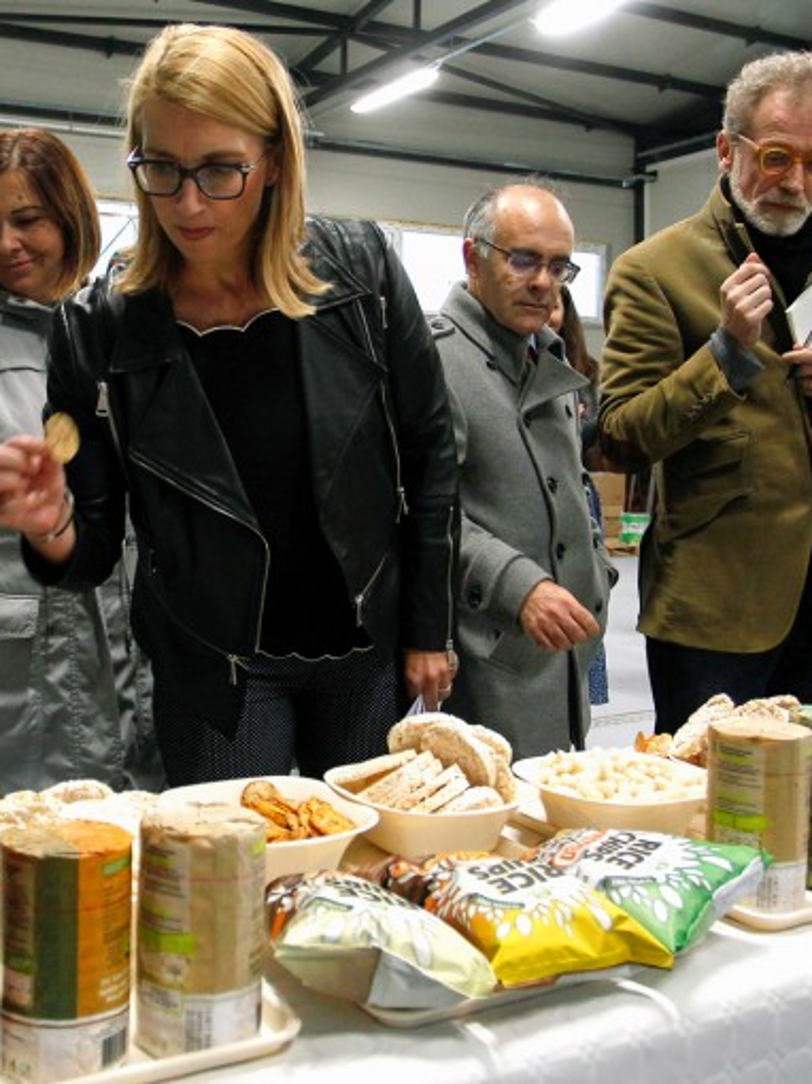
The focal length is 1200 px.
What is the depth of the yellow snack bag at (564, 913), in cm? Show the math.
Opposite edges: (429, 869), (673, 963)
Real span ≈ 20.0 cm
Apparent span = sqrt((673 - 429)^2 + (963 - 869)^2) = 261 px
Depth = focal length * real span / apparent span = 1200 * 20.0 / 261 = 92.0 cm
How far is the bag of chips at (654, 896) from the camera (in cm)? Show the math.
Opposite edges: (559, 831), (705, 935)
Real span ≈ 14.9 cm
Apparent span = sqrt((705 - 559)^2 + (935 - 831)^2) = 179 px
Depth = focal length * real span / apparent span = 1200 * 14.9 / 179 = 99.9 cm
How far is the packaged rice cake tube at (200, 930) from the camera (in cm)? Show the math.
Opposite edges: (197, 803), (197, 1051)
Real span ≈ 16.9 cm
Apparent span = 1051 - 803 = 248 px
Depth = focal length * real span / apparent span = 1200 * 16.9 / 248 = 81.8 cm
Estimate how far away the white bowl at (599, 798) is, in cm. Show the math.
Opposite edges: (517, 776), (707, 786)
Real span ≈ 19.3 cm
Apparent span = sqrt((707 - 517)^2 + (786 - 776)^2) = 190 px
Depth = focal length * real span / apparent span = 1200 * 19.3 / 190 = 121.9 cm
